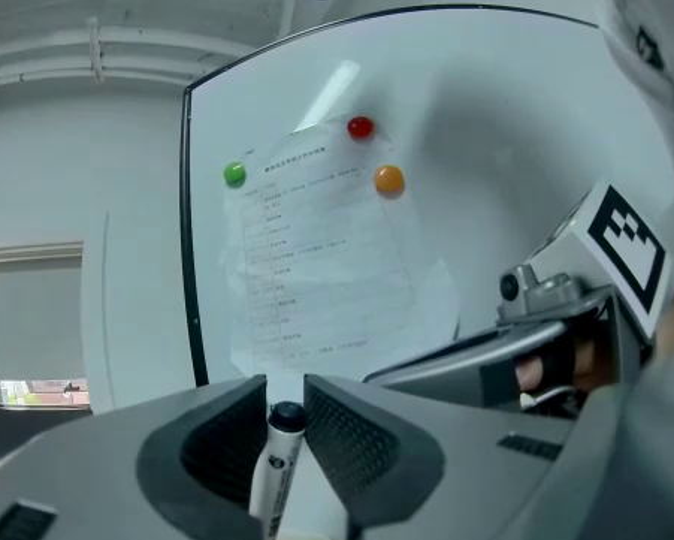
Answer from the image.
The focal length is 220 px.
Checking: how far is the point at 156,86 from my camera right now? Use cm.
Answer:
Approximately 82.9 cm.
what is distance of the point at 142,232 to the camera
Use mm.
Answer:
The camera is 808 mm from the point at 142,232.
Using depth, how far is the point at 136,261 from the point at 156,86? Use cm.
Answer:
I get 110.1 cm.
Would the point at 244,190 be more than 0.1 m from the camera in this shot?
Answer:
yes
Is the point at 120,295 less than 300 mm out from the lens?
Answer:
no
